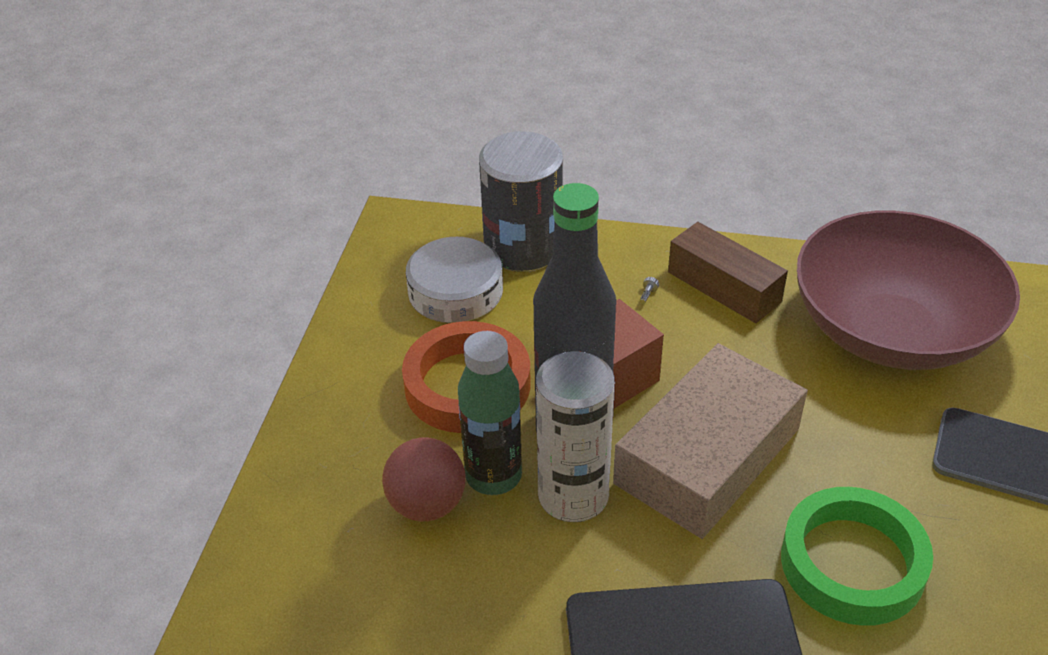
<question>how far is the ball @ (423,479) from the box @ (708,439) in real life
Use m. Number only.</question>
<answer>0.212</answer>
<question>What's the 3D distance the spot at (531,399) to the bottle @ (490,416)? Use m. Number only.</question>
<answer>0.136</answer>
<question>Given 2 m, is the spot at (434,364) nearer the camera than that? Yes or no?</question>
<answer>yes</answer>
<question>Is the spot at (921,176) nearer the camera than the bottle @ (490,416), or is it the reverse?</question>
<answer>bottle @ (490,416)</answer>
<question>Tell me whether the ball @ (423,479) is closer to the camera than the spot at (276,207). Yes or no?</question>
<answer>yes</answer>
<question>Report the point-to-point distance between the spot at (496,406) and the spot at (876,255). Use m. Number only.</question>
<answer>0.424</answer>
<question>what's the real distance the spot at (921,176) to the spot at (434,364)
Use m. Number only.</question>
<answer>1.918</answer>
